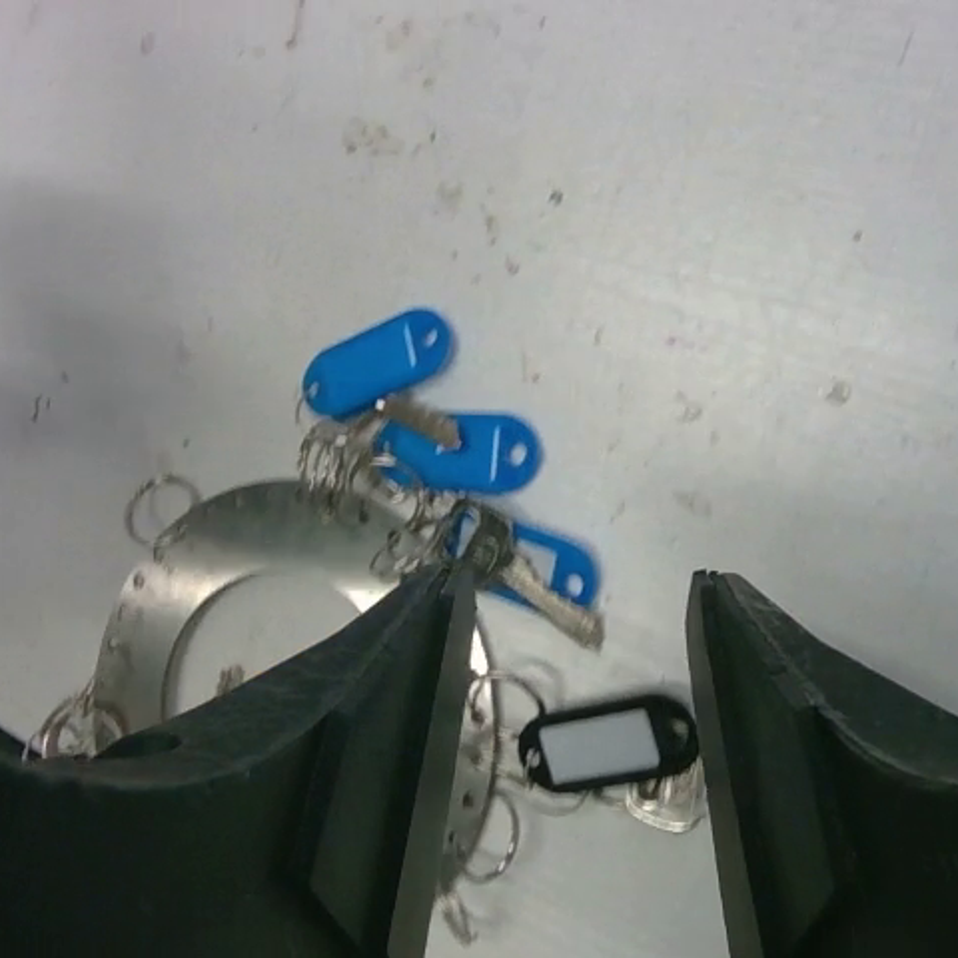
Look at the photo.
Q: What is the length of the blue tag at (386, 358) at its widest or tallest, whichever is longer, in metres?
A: Roughly 0.05 m.
